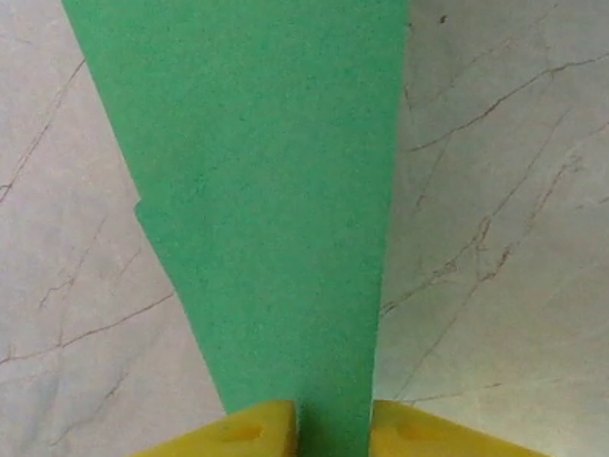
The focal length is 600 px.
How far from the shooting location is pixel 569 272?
101 millimetres

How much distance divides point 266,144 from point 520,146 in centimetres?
4.7

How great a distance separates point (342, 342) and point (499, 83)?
0.054 m

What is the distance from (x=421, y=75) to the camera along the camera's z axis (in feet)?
0.364

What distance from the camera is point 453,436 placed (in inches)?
3.06

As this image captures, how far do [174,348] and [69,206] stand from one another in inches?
1.62

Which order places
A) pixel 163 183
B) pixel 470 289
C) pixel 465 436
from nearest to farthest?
1. pixel 465 436
2. pixel 470 289
3. pixel 163 183

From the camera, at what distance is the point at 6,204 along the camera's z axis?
14.3cm

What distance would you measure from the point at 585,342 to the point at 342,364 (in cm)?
4.1

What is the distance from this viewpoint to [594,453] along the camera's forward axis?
0.098 metres

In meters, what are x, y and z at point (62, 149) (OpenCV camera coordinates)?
(-0.056, -0.018, 0.139)

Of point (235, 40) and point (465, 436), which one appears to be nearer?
point (465, 436)

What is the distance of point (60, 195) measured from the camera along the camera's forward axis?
138mm

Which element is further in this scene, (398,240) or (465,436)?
(398,240)

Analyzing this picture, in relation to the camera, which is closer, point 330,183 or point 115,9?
point 330,183

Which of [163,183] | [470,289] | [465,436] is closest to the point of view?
[465,436]

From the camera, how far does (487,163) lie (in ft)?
0.348

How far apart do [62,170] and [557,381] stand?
0.367ft

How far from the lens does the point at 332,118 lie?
112 millimetres

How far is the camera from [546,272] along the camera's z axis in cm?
10.2

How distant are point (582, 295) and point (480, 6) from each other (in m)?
0.054

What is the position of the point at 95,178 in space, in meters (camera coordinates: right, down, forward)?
(-0.046, -0.011, 0.135)

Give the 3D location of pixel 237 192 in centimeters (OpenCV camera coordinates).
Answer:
(-1.3, -0.7, 11.9)
